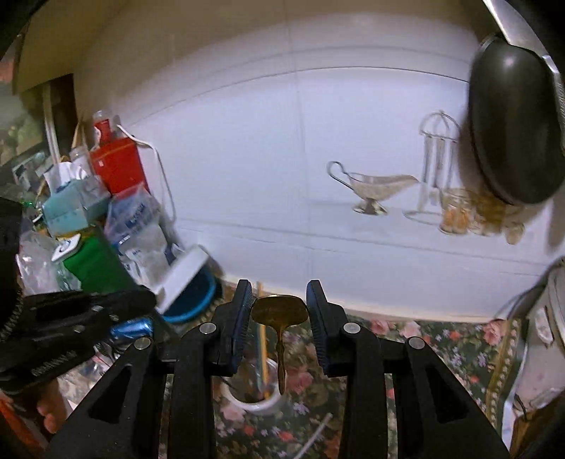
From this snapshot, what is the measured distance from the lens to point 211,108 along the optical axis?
0.314m

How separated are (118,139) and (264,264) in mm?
472

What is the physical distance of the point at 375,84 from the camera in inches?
8.14

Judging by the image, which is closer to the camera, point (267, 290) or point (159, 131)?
point (159, 131)

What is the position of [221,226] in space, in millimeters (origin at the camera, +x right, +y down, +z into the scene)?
(-119, -15, 458)

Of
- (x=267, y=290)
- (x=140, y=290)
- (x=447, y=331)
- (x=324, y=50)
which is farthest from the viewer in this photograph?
(x=267, y=290)

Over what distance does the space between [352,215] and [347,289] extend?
0.165 m

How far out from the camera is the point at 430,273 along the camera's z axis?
30.8 cm

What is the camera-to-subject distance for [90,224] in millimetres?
352

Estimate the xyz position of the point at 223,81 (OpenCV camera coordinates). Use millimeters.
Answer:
(-85, -244, 279)

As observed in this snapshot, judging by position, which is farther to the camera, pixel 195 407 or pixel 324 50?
pixel 324 50

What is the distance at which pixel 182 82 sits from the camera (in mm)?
302

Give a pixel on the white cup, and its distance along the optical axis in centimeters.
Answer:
(249,407), 22.7 centimeters

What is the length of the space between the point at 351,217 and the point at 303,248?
0.112 m

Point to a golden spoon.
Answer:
(279, 313)

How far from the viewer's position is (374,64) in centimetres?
19.1

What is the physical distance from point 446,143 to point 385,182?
4.38 inches

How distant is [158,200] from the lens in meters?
0.502

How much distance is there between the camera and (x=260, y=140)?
317 mm
